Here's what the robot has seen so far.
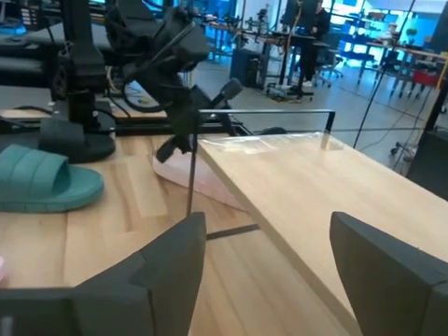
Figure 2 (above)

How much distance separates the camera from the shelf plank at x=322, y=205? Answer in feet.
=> around 0.8 feet
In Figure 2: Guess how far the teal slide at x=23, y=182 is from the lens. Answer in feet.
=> around 1.3 feet
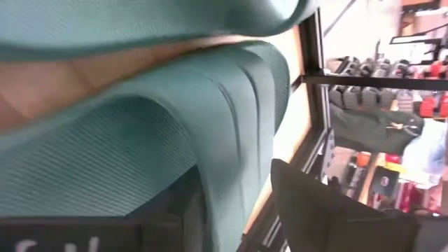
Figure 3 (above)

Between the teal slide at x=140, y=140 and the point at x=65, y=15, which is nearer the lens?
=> the point at x=65, y=15
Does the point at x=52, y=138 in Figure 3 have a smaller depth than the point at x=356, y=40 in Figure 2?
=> yes
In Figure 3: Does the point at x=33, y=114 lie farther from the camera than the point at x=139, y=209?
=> yes
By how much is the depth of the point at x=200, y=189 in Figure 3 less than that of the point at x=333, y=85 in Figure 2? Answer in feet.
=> 15.4 feet
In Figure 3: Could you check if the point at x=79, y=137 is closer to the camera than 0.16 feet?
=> no
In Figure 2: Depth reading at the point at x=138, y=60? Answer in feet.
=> around 1.5 feet
